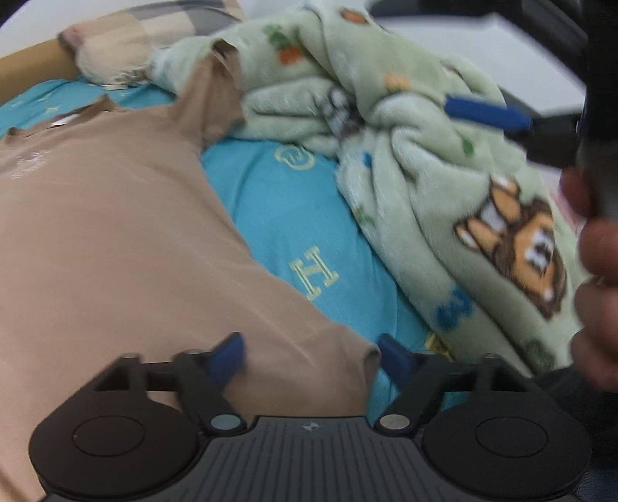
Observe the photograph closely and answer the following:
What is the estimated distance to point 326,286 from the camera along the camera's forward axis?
27.1 cm

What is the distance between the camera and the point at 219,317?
0.591 ft

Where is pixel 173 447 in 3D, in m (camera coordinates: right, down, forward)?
(-0.029, 0.038, 0.047)

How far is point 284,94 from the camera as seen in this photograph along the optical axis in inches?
15.12

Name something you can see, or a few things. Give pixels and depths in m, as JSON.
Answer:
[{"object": "teal bed", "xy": [294, 231], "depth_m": 0.312}]

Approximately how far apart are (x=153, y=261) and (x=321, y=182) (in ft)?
0.85

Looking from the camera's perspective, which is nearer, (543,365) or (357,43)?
(543,365)

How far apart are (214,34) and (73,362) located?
583 millimetres

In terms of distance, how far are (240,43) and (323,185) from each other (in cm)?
28.6

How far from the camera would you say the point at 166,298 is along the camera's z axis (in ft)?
0.59

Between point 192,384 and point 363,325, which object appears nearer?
point 192,384

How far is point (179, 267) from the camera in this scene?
7.88 inches

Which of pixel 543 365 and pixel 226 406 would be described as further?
pixel 543 365

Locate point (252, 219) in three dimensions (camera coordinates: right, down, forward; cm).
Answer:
(-6.7, -5.5, 31.1)

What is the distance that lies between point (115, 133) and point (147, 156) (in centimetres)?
9.8

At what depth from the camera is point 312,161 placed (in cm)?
42.2

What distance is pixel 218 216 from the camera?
0.28 meters

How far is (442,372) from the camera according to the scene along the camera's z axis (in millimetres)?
82
